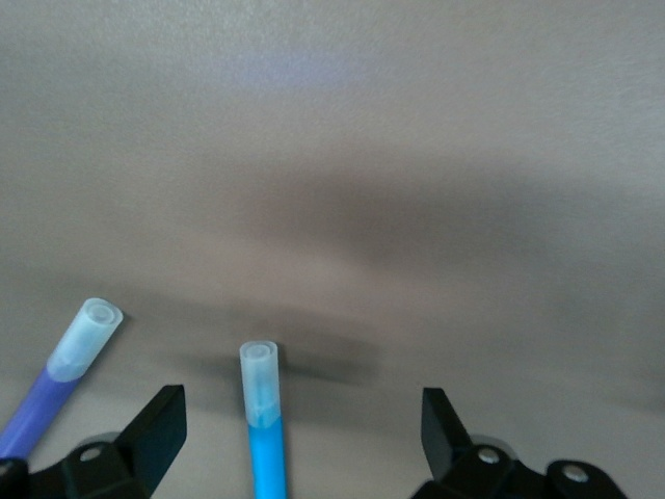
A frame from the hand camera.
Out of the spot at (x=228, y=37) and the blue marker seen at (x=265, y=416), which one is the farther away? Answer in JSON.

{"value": "blue marker seen at (x=265, y=416)"}

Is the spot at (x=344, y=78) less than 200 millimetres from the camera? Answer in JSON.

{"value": true}

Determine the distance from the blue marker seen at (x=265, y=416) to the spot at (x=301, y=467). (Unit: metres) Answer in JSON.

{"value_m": 0.043}

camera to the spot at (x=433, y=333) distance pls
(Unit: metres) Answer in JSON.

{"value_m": 0.167}

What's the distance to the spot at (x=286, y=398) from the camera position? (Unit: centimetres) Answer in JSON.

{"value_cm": 18.0}

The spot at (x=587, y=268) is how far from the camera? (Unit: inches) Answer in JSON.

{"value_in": 6.1}

